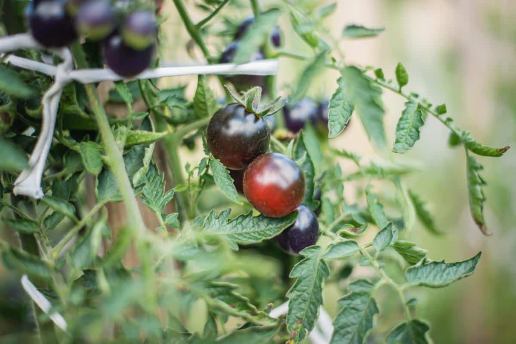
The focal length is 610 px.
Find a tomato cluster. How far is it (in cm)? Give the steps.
Pixel: (262, 172)
Opposite edges: (219, 109), (311, 244)
Size in pixels = sqrt((311 - 219)**2 + (244 - 109)**2) = 163 px
Physical size ~ 9.9 cm
Depth = focal length * physical size / size in pixels = 610 * 9.9 / 163 = 37.0 cm
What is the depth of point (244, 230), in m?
0.356
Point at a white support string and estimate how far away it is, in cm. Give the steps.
Pixel: (43, 302)
Opposite edges: (21, 276), (65, 330)
Size in pixels = sqrt((65 - 21)**2 + (330 - 276)**2) = 70 px
Physical size ~ 3.8 cm
Depth = focal length * physical size / size in pixels = 610 * 3.8 / 70 = 33.1 cm
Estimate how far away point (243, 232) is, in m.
0.355
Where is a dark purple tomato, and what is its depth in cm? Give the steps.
Pixel: (237, 136)
Opposite edges: (216, 112), (256, 157)
Size in pixels = sqrt((256 - 216)**2 + (157 - 112)**2) = 60 px
Physical size ~ 3.7 cm
Depth = focal length * physical size / size in pixels = 610 * 3.7 / 60 = 37.6 cm
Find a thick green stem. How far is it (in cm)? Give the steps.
Pixel: (120, 178)
Opposite edges: (77, 43), (155, 308)
Size in pixels = sqrt((155 - 77)**2 + (308 - 43)**2) = 276 px
Physical size ~ 14.8 cm
Depth = focal length * physical size / size in pixels = 610 * 14.8 / 276 = 32.7 cm
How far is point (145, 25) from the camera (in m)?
0.291
